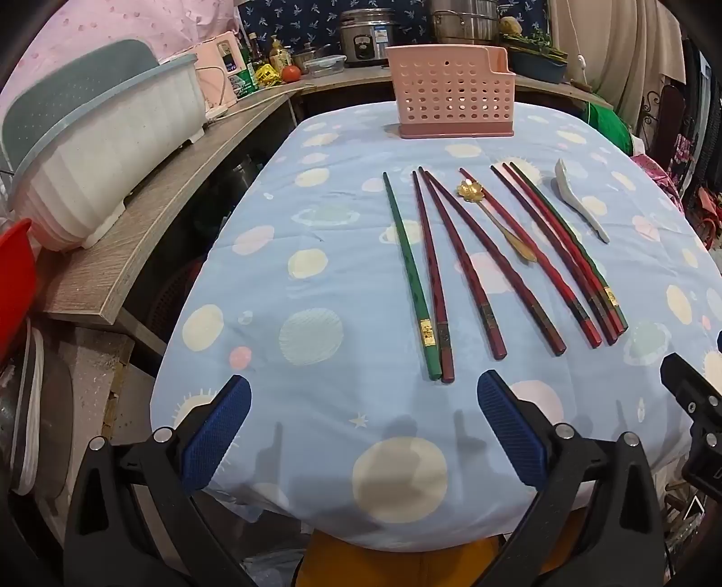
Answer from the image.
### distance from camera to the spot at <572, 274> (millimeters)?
About 181 millimetres.

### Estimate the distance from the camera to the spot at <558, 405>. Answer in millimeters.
About 129 millimetres.

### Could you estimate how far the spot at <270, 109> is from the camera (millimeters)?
About 456 millimetres.

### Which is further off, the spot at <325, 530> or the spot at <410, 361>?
The spot at <410, 361>.

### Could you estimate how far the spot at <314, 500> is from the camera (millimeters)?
About 124 millimetres.

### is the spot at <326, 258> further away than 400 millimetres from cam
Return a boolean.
False

